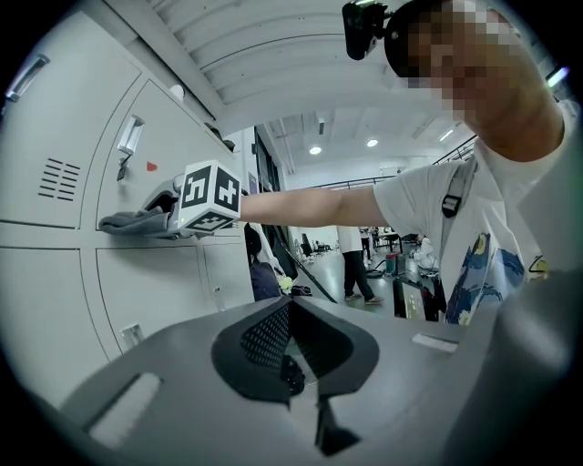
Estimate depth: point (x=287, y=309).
95 mm
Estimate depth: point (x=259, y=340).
67 mm
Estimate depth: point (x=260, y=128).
3728 mm
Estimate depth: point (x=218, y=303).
393 mm
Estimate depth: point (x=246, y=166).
1861 mm
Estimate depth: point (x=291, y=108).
1142 mm
